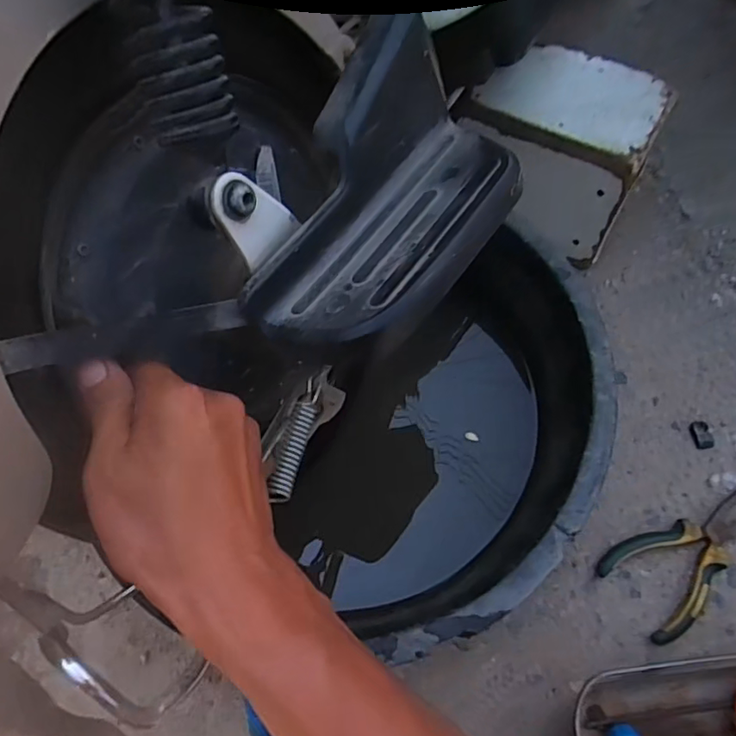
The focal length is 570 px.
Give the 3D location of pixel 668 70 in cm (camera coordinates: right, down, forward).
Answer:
(45.5, -45.1, 86.2)

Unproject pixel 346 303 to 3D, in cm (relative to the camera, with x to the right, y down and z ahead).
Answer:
(-1.1, -3.3, 29.5)

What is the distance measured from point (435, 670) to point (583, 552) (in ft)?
0.581

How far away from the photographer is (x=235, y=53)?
0.367 meters

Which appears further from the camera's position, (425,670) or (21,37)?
(425,670)

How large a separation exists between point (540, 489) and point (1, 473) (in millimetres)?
375

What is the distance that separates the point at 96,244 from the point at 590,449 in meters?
0.370

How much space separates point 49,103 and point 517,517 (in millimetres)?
413

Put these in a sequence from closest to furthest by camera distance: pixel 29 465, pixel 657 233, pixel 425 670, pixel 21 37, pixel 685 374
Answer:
pixel 21 37 < pixel 29 465 < pixel 425 670 < pixel 685 374 < pixel 657 233

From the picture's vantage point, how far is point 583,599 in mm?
526

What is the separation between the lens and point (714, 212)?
2.392 ft

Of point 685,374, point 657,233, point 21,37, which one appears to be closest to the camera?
point 21,37

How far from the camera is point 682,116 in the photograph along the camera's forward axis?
80.6cm

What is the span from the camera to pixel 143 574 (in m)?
0.241

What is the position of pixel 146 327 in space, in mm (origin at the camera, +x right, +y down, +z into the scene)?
(-112, -20, 288)

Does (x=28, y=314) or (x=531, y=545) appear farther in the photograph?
(x=531, y=545)

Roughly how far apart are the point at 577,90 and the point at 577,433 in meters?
0.380

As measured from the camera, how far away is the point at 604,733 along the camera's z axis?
0.465 metres

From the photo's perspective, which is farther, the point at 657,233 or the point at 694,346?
the point at 657,233

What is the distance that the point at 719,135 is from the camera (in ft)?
2.513

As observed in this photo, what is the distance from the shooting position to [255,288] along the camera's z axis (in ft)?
0.984

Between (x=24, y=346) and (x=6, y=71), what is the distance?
11.4cm

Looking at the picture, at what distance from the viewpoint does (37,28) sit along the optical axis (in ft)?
0.783
